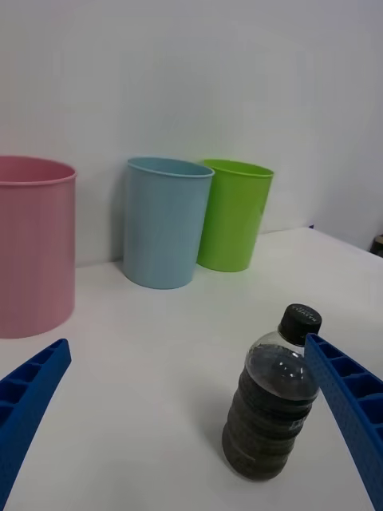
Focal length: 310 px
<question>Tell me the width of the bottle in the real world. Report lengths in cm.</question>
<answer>roughly 6.5 centimetres</answer>
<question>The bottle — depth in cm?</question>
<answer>roughly 26.3 centimetres</answer>
